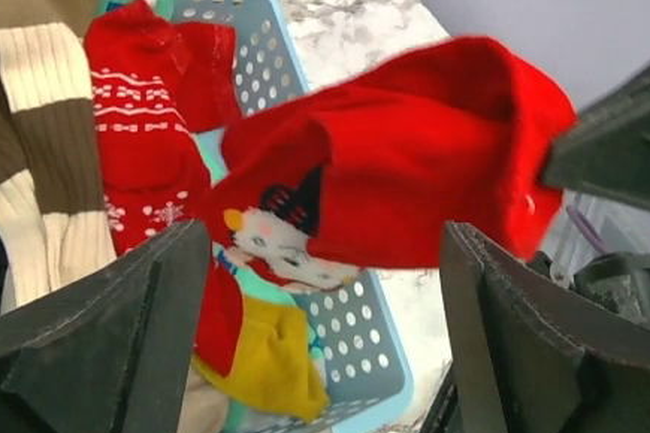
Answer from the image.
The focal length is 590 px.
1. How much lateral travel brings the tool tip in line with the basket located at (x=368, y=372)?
right by 19 millimetres
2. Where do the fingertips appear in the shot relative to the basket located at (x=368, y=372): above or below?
above
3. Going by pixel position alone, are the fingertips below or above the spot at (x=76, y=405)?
above
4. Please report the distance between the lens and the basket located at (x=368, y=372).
approx. 355 millimetres
